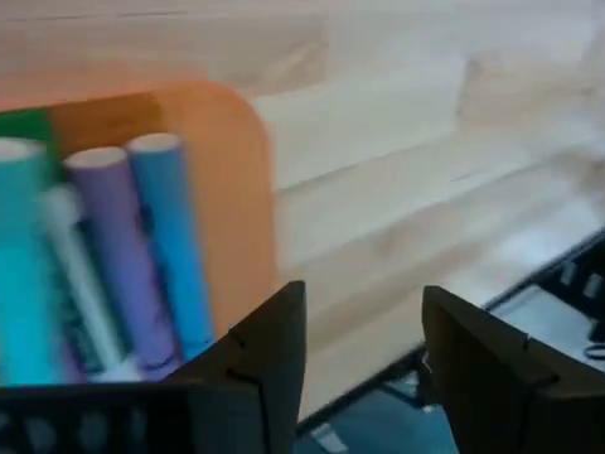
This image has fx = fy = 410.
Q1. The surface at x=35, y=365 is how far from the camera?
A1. 0.142 m

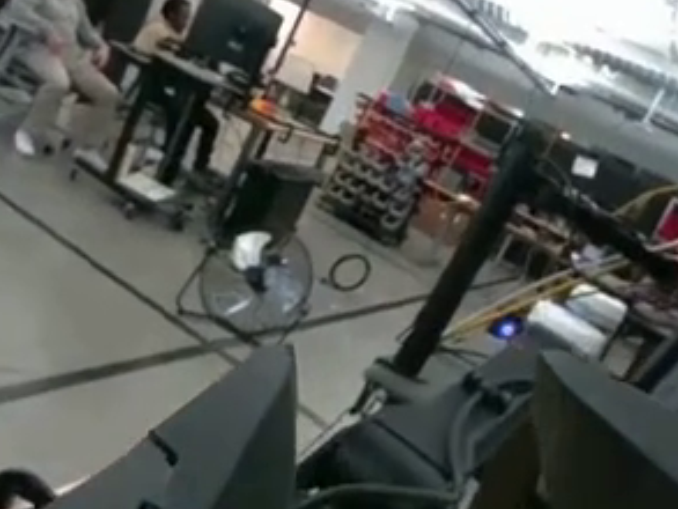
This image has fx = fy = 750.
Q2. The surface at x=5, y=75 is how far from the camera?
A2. 4.529 m

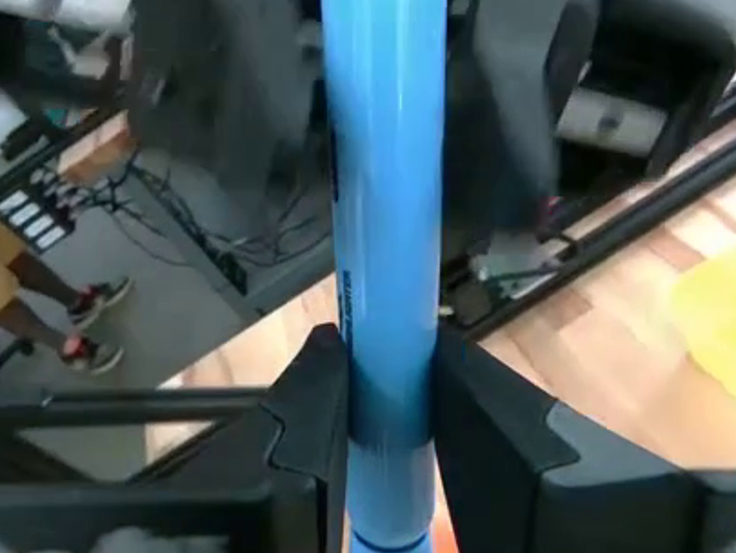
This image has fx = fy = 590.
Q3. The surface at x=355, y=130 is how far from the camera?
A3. 0.081 m

